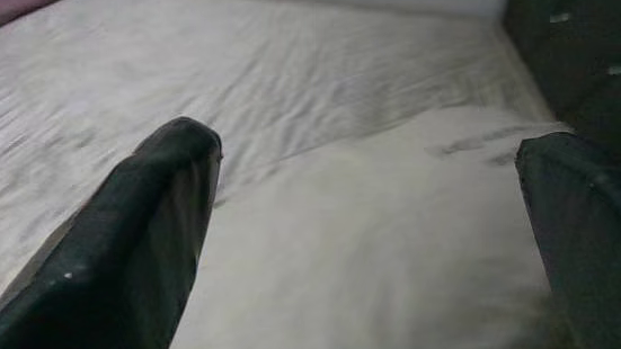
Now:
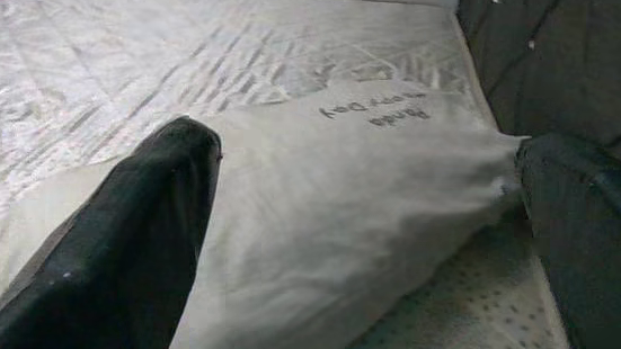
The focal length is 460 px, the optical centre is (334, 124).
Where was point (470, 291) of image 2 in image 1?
hidden
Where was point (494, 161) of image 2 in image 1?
hidden
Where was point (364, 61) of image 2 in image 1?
[421, 78]
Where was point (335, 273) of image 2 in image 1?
[492, 339]
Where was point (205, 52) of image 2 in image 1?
[257, 69]
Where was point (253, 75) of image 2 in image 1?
[312, 95]
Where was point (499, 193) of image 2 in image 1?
out of view
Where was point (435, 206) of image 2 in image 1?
hidden
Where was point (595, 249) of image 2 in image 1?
on the gripper
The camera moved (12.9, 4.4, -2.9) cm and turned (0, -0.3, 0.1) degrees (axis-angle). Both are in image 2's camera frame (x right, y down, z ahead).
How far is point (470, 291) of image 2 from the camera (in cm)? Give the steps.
In image 1: hidden, so can't triangulate
Depth ≈ 53.7 cm
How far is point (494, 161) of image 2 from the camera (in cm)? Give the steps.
In image 1: hidden, so can't triangulate
Depth ≈ 54.3 cm
